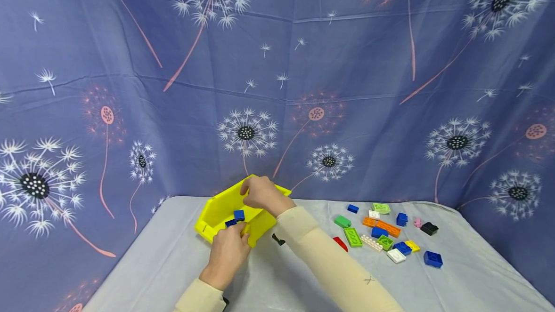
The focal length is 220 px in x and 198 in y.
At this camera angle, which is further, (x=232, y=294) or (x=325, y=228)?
(x=325, y=228)

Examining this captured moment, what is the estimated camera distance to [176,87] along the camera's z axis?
0.573 m

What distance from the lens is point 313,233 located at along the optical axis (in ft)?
1.279

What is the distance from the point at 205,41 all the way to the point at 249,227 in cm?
50.6

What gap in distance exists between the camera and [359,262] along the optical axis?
0.575 metres

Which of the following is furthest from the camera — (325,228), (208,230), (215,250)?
(325,228)

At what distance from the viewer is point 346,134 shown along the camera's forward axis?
653mm

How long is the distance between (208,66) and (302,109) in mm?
268

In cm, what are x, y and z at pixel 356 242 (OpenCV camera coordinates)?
(22.1, 27.0, 61.9)

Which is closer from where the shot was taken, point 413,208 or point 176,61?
point 176,61

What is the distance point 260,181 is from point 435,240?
1.823 feet

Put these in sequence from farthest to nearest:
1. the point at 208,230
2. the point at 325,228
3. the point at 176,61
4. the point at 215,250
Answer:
the point at 325,228 → the point at 208,230 → the point at 176,61 → the point at 215,250

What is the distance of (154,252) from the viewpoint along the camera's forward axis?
0.570 meters

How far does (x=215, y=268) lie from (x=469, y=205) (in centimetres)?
84.9

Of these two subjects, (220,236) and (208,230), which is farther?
(208,230)

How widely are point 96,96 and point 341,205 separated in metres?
0.756

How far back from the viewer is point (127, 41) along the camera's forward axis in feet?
1.688

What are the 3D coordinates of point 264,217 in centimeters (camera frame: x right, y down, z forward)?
(-3.7, 18.7, 59.2)

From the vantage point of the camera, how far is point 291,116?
0.619 metres

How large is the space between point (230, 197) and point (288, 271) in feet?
0.935

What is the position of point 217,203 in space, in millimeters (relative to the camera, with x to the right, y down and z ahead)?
(-177, 157, 637)

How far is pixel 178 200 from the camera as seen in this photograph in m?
0.812

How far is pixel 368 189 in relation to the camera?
0.770 m
